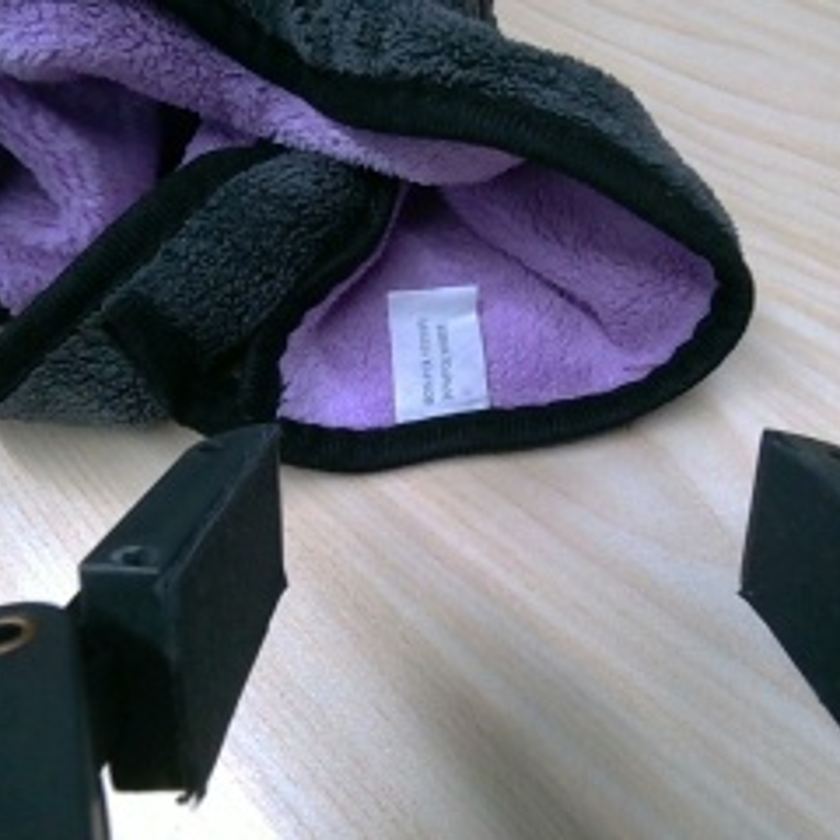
Prompt: would the label be more than 4 cm across
Yes or no?
Response: no

Prompt: What is the distance between the camera and the label? Roughly is fine. Tell me briefly.
Response: The label sits 17 cm from the camera.

